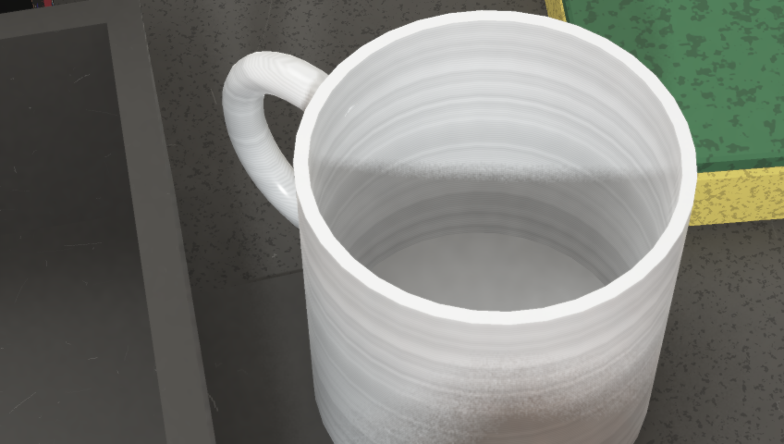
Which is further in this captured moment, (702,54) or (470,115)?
(702,54)

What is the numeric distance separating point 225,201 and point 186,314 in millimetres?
115

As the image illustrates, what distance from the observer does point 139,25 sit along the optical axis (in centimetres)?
38.5

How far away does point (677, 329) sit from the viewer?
42.3 centimetres

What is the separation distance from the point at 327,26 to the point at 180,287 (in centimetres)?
16.4

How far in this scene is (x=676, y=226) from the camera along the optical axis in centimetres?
33.6

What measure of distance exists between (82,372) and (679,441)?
14.8 centimetres

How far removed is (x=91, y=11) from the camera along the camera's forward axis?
0.388 m

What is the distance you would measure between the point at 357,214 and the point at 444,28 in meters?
0.057

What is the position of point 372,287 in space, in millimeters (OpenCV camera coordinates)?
(-4, 13, 328)

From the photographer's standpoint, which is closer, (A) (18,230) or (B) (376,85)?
(B) (376,85)

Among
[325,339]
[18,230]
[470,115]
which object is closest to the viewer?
[325,339]

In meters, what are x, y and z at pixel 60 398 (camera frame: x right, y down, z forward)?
(-0.081, 0.043, 0.409)

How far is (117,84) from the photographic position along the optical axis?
0.374m

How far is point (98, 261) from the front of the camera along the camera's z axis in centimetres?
43.3

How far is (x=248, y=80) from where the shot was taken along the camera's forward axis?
384 millimetres

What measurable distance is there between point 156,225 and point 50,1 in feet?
0.504

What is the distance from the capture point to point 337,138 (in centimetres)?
37.3

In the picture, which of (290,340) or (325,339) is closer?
(325,339)

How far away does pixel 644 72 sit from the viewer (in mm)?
361

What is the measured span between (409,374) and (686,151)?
74 mm

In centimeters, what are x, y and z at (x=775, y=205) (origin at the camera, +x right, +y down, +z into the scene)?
(10.0, -0.4, 43.6)

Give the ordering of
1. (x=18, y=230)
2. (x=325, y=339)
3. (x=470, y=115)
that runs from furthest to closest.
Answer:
(x=18, y=230)
(x=470, y=115)
(x=325, y=339)
